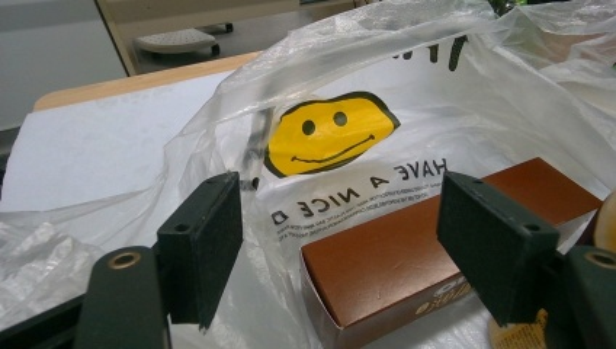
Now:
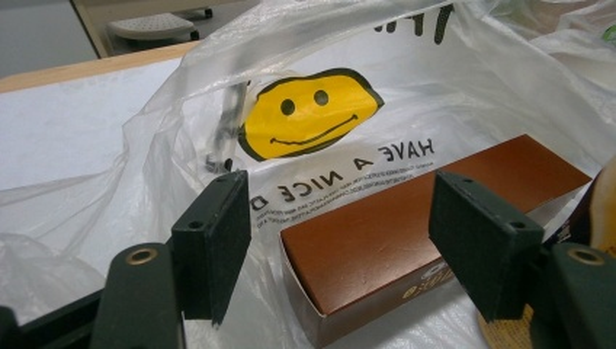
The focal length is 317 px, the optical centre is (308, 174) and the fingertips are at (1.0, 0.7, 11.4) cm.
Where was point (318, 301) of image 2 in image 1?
[336, 314]
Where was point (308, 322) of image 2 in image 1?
[325, 333]
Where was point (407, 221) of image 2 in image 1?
[420, 240]
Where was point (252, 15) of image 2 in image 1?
[280, 47]
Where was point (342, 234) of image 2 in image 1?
[358, 251]
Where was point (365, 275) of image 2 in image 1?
[380, 291]
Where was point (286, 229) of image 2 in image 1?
[307, 244]
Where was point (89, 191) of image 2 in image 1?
[136, 205]
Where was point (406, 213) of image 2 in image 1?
[419, 232]
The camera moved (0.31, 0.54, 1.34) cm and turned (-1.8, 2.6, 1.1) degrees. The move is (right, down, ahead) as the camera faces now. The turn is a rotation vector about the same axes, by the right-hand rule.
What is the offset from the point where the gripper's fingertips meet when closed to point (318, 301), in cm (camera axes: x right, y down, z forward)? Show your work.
In image 1: (336, 314)
Lens distortion: small
With the camera's turn undone = (336, 314) rotated by (1.8, -2.6, -1.1) degrees = (324, 301)
Disparity in x = 324 - 318 = 6 px, too small to triangulate
Depth by eye ~ 13.7 cm
Right of the camera = (x - centre x) * depth / focal length = (318 - 308) * 13.7 / 317 = 0.4 cm
Down from the camera = (y - centre y) * depth / focal length = (301 - 174) * 13.7 / 317 = 5.5 cm
From the fingertips = (right, down, depth) - fingertips = (0.4, 5.5, 13.7) - (1.0, 0.7, 11.4) = (-0.6, 4.8, 2.3) cm
Between the fingers? no
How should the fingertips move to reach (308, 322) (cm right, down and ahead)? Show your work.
In image 1: (325, 333)
Lens distortion: small
With the camera's turn undone = (325, 333) rotated by (1.8, -2.6, -1.1) degrees = (313, 320)
Disparity in x = 313 - 308 = 5 px, too small to triangulate
Depth by eye ~ 15.3 cm
Right of the camera = (x - centre x) * depth / focal length = (308 - 308) * 15.3 / 317 = 0.0 cm
Down from the camera = (y - centre y) * depth / focal length = (322 - 174) * 15.3 / 317 = 7.1 cm
From the fingertips = (right, down, depth) - fingertips = (0.0, 7.1, 15.3) - (1.0, 0.7, 11.4) = (-1.0, 6.4, 3.9) cm
Between the fingers? no
